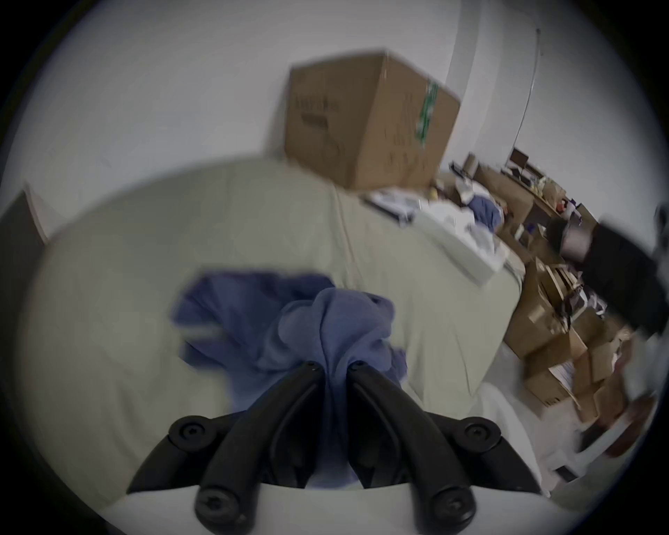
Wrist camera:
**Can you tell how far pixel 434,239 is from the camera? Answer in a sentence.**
It's 493 millimetres away.

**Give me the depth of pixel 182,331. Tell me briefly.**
Roughly 213 millimetres.

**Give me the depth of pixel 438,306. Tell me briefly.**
Close to 336 millimetres.

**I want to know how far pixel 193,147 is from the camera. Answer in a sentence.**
Its depth is about 641 millimetres.

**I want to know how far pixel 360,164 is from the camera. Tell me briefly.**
563 millimetres or so.

